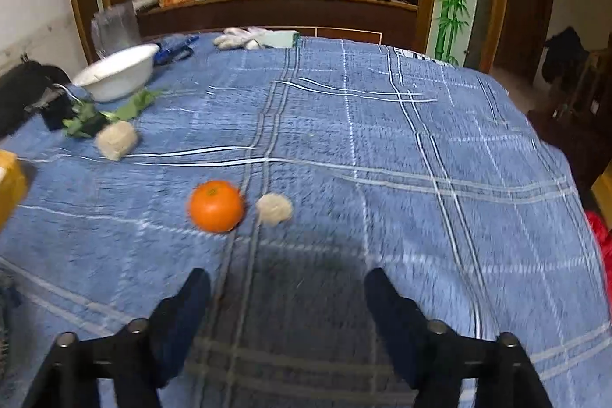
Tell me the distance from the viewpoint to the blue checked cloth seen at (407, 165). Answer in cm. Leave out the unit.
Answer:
21.6
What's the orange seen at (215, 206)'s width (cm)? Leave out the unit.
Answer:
3.6
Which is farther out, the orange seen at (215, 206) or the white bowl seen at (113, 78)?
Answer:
white bowl
